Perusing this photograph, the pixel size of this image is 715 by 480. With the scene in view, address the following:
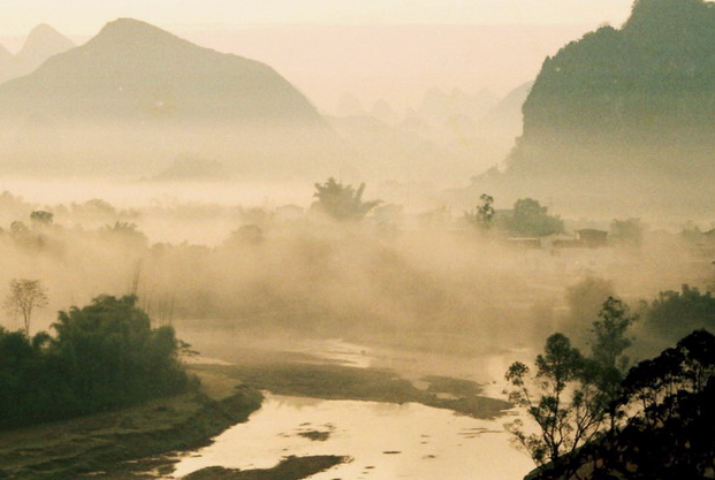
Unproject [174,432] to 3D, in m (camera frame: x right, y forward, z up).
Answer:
(-12.69, 71.06, -13.34)

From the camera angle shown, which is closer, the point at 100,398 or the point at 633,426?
the point at 633,426

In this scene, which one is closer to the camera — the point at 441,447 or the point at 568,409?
the point at 568,409

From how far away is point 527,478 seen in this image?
5412 cm

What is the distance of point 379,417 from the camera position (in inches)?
3068

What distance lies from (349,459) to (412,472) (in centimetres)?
483

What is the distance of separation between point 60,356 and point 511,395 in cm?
4038

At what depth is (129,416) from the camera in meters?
72.7

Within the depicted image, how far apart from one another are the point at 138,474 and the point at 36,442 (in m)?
8.25

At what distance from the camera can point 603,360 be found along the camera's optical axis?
57.7 m

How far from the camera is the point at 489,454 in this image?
220 feet

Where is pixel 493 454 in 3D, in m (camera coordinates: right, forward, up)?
(8.92, 67.02, -14.06)

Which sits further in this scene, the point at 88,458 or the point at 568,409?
the point at 88,458

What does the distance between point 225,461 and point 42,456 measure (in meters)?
11.2

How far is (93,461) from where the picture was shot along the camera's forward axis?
6377 centimetres

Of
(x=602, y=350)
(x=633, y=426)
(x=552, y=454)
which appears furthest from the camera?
(x=602, y=350)

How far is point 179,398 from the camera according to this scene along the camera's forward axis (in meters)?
78.2

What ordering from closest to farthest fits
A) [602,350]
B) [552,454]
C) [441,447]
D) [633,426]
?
[633,426]
[552,454]
[602,350]
[441,447]

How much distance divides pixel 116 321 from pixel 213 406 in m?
10.1

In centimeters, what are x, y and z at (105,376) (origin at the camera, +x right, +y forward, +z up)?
(-1878, 7653, -1022)

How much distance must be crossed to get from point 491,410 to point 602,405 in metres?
32.0

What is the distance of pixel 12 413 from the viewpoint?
229 ft

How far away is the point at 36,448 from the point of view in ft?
211
